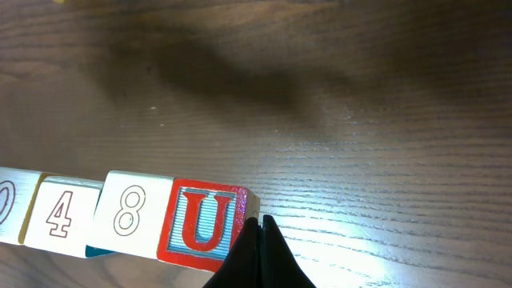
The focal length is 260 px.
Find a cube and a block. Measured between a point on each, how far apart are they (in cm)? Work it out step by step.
Cube: at (68, 195), depth: about 12.0 cm
Block: at (210, 208), depth: about 9.7 cm
Offset across the image: about 7.1 cm
Depth offset = 12.0 - 9.7 = 2.3 cm
Total distance = sqrt(offset across the image^2 + depth offset^2) = sqrt(7.1^2 + 2.3^2) = 7.5 cm
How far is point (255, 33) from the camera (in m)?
0.186
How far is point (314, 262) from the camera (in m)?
0.185
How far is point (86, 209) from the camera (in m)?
0.115
